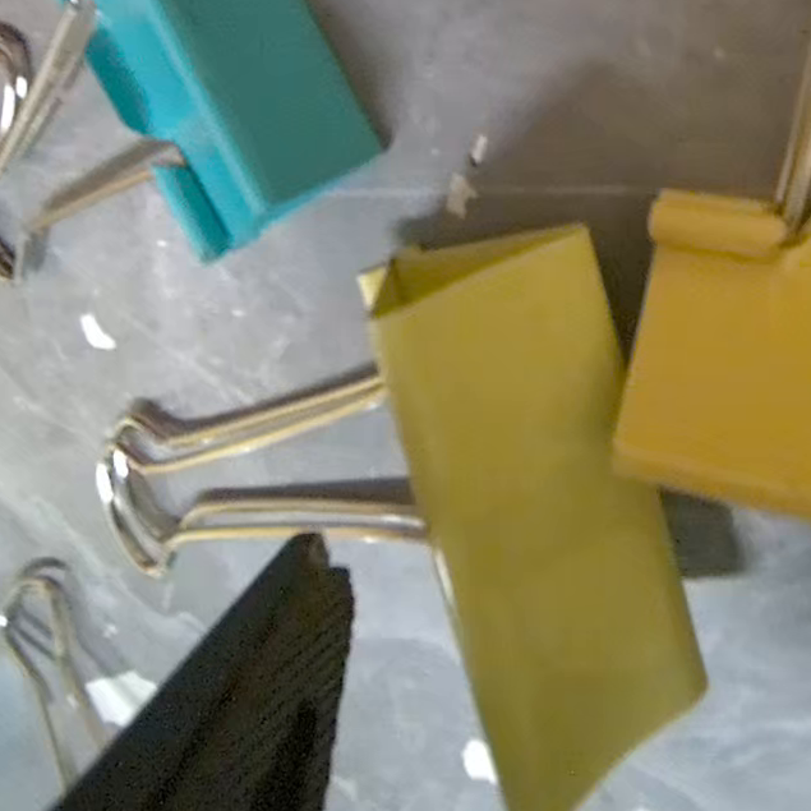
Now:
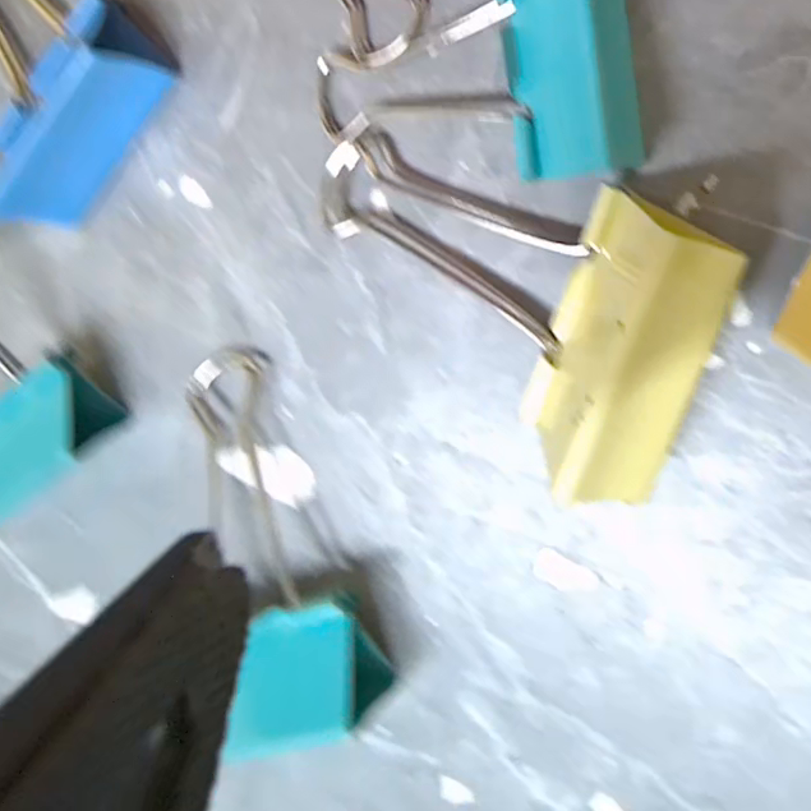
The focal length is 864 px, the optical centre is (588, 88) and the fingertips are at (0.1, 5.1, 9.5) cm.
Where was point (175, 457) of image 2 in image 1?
[26, 709]
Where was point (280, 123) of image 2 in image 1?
out of view
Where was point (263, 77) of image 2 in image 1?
out of view
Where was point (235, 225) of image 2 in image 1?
out of view
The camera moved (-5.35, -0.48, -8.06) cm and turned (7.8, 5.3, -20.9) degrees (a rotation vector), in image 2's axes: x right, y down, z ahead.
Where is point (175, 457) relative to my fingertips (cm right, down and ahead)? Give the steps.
Match in image 1: (26, 709)
Lens distortion: small
With the camera's turn undone = (26, 709) rotated by (-7.8, -5.3, 20.9) degrees = (-414, 652)
Parallax in x = -414 - 175 = -589 px
Pixels from centre = -414 - 588 = -1002 px
Depth = (focal length × move right - pixels from centre × move ahead) / parallax = (864 × (-5.35) - (-1002) × (-8.06)) / (-589) = (-4622.4 - 8076.12) / (-589) = -12698.52 / (-589) = 21.6 cm
Right of the camera ≈ -10.4 cm
Down from the camera ≈ 8.6 cm
Offset = (right, down, depth) - fingertips = (-10.4, 8.6, 21.6) - (0.1, 5.1, 9.5) = (-10.5, 3.5, 12.1) cm
Between the fingers? no
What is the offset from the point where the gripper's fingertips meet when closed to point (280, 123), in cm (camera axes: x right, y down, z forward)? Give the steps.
Match in image 1: out of view, so can't triangulate
Depth by eye ≈ 21.8 cm
Right of the camera = (x - centre x) × depth / focal length = (280 - 588) × 21.8 / 864 = -7.8 cm
Down from the camera = (y - centre y) × depth / focal length = (123 - 88) × 21.8 / 864 = 0.9 cm
Offset = (right, down, depth) - fingertips = (-7.8, 0.9, 21.8) - (0.1, 5.1, 9.5) = (-7.9, -4.2, 12.3) cm
Between the fingers? no
